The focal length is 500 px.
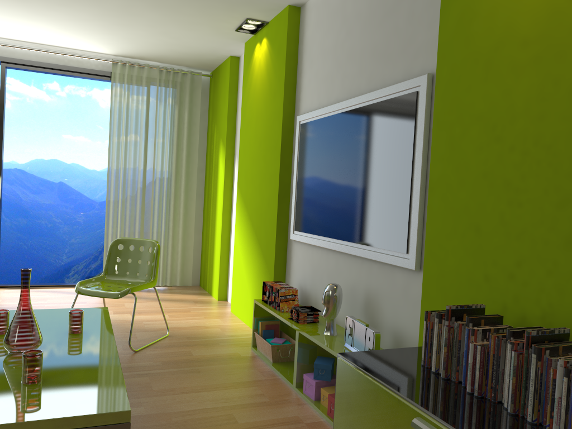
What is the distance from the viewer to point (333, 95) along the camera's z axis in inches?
129

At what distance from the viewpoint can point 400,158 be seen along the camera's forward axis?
251cm

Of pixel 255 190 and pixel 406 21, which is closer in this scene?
pixel 406 21

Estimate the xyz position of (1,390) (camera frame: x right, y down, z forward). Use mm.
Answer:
(-1104, 681, 1921)

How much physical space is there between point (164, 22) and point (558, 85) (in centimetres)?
361

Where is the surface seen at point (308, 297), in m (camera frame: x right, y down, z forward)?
(0.16, 0.59, 3.51)

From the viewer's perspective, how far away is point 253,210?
4.37m

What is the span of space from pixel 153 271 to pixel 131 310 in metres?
1.06

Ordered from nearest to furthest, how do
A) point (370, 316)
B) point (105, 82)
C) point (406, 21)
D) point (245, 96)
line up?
point (406, 21) → point (370, 316) → point (245, 96) → point (105, 82)

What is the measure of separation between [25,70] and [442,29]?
486 centimetres

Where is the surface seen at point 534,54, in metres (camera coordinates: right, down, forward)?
(0.85, -0.55, 1.70)

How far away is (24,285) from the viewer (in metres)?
2.35

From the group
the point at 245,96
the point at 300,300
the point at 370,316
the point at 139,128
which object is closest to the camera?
the point at 370,316

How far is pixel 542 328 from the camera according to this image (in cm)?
151

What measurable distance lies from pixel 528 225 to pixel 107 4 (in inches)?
145

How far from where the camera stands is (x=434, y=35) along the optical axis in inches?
92.5

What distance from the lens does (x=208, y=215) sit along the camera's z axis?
5.90 metres

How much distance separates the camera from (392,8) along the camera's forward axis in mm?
2686

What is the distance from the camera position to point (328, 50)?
338 centimetres

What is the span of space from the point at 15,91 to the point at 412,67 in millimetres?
10617

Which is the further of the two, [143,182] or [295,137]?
[143,182]

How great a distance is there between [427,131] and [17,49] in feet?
15.8

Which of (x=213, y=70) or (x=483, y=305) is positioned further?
(x=213, y=70)
